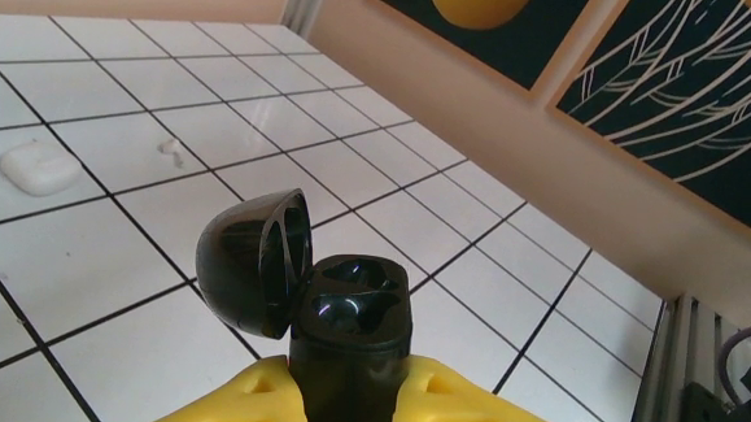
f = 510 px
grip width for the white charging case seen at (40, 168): 4.6 cm.
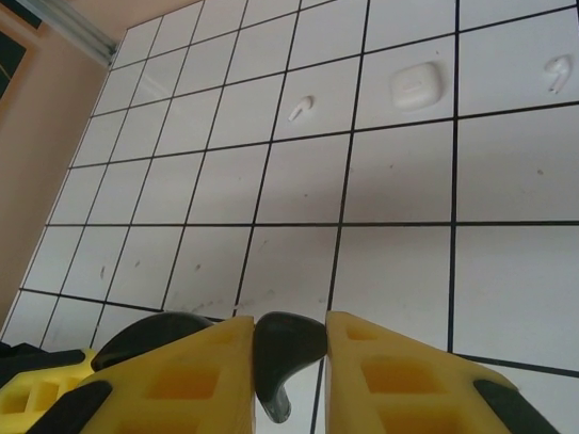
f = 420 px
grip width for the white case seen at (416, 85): 4.7 cm.
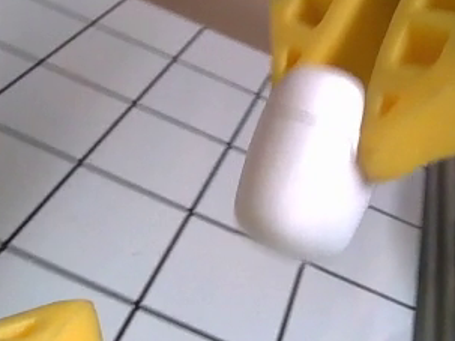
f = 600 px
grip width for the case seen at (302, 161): 2.6 cm.
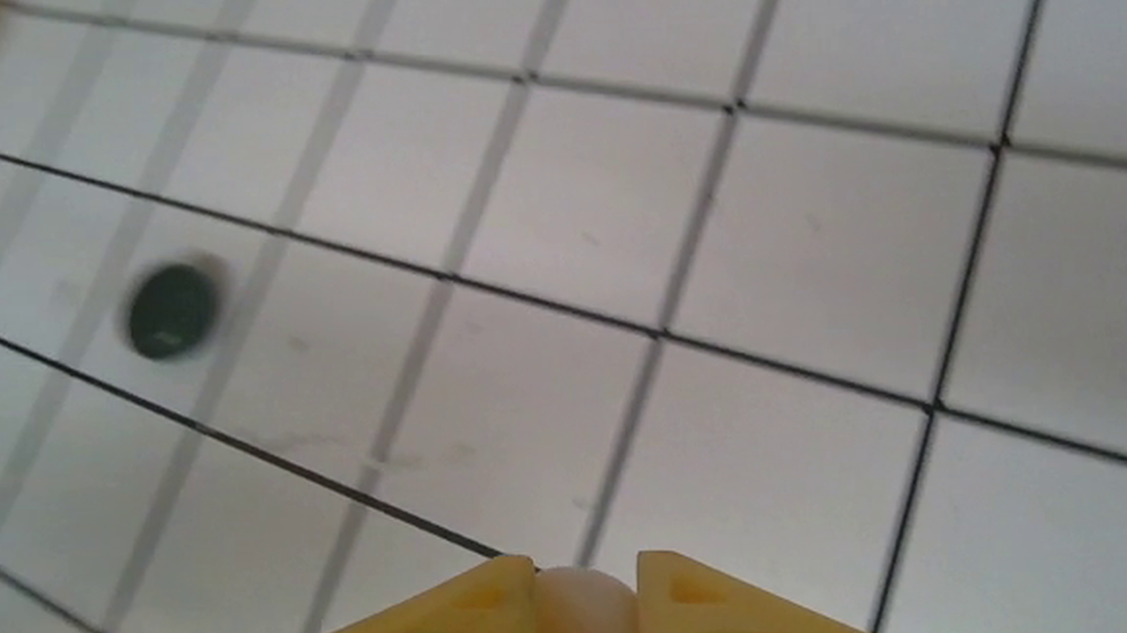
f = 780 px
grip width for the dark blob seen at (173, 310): 4.6 cm.
